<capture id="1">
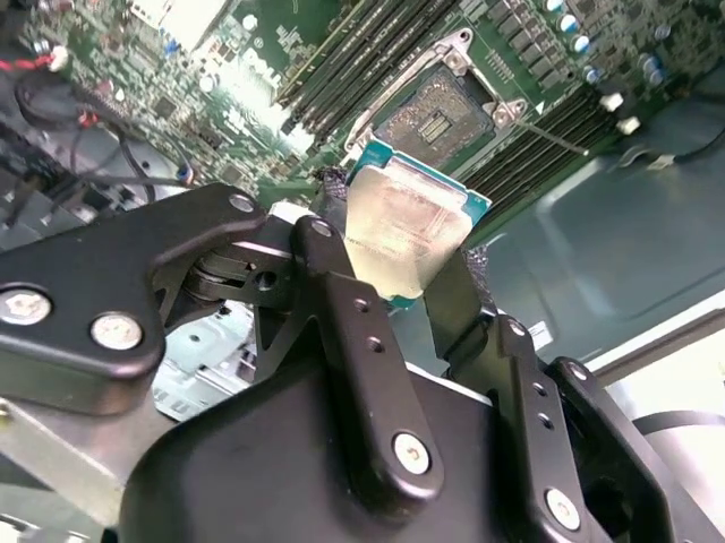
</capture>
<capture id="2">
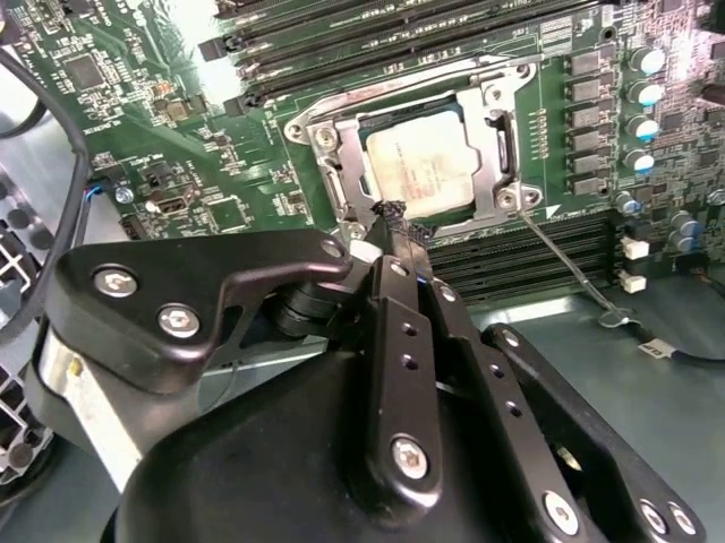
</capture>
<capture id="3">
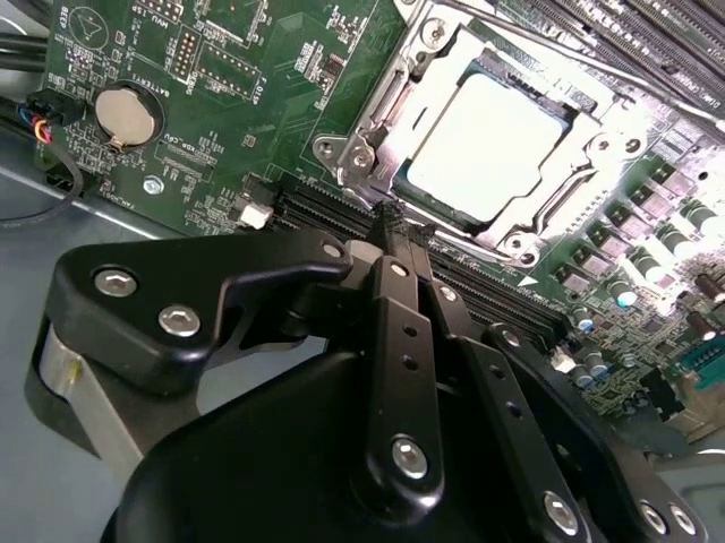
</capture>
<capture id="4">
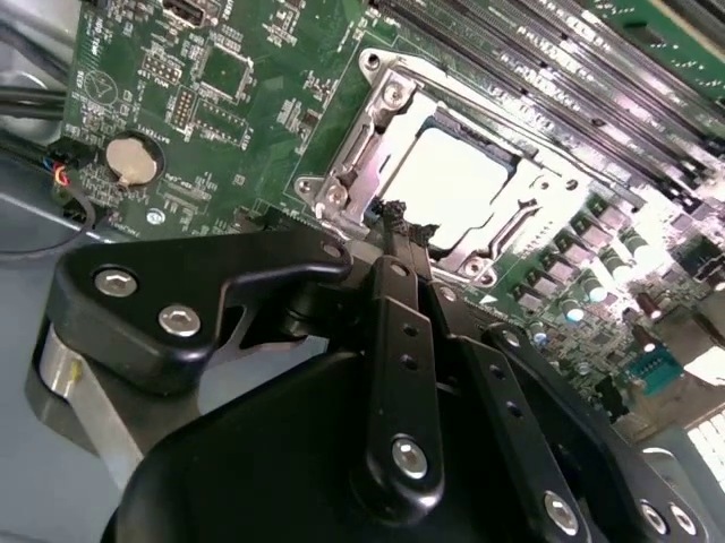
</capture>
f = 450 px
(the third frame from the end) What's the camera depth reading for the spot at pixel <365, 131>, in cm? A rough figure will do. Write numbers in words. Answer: eighteen centimetres
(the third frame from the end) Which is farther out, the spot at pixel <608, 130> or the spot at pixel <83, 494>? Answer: the spot at pixel <83, 494>
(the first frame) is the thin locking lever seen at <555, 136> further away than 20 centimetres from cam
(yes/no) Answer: yes
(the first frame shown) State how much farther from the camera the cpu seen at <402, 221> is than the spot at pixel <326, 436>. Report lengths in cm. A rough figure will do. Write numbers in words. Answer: eight centimetres
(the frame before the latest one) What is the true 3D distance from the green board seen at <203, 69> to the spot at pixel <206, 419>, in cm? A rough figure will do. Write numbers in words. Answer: thirteen centimetres
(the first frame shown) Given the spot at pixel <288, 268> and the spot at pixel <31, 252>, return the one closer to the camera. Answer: the spot at pixel <31, 252>
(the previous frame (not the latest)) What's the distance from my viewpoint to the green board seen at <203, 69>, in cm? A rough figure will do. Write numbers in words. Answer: fifteen centimetres
